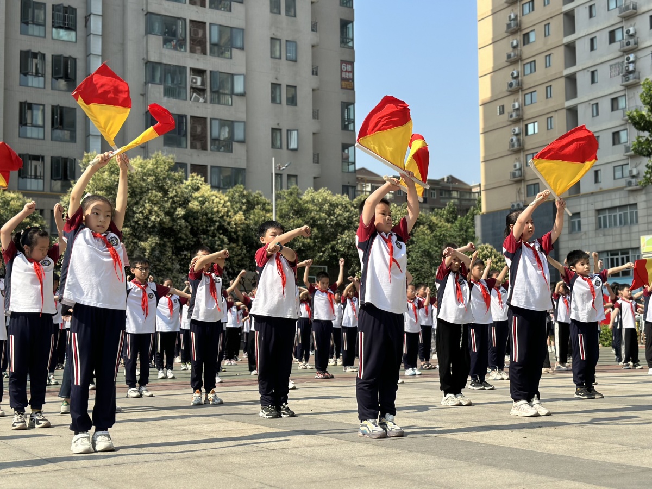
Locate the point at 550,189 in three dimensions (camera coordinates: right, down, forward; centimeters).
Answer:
(251, -62, 888)

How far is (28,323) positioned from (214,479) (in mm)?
4321

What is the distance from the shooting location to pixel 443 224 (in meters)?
60.9

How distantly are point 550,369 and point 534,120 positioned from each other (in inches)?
1686

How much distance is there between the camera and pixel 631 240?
4959 cm

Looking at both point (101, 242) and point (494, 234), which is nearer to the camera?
point (101, 242)

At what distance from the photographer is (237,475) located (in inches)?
203

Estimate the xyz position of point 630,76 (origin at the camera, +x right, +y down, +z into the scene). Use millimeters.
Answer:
(18736, -10313, 48938)

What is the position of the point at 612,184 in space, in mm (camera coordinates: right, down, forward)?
(18500, -3875, 51344)

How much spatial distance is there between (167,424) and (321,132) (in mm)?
50116

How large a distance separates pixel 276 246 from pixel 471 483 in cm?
398

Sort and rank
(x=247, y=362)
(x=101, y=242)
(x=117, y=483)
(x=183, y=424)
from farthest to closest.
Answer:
(x=247, y=362)
(x=183, y=424)
(x=101, y=242)
(x=117, y=483)

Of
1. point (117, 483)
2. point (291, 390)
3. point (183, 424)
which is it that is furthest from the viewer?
point (291, 390)

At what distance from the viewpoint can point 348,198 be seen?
45.9 metres

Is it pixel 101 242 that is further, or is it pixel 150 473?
pixel 101 242

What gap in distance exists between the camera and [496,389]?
1213 cm

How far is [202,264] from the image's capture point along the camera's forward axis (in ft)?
33.0

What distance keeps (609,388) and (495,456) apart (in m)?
7.46

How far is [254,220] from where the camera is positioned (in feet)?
140

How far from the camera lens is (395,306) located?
276 inches

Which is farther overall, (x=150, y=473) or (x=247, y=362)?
(x=247, y=362)

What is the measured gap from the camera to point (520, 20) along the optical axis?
57.8 m

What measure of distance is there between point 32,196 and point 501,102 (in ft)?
112
